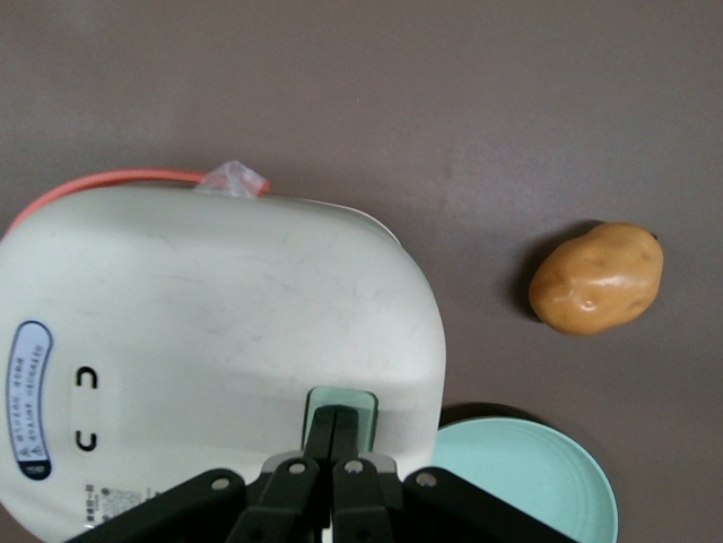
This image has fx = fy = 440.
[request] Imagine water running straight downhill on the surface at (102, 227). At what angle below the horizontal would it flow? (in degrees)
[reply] roughly 31 deg
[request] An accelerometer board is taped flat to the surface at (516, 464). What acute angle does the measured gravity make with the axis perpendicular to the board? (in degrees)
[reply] roughly 5 deg
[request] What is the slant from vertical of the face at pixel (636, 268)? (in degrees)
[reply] roughly 78 deg
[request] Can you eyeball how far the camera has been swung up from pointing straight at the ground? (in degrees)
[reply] roughly 10 deg
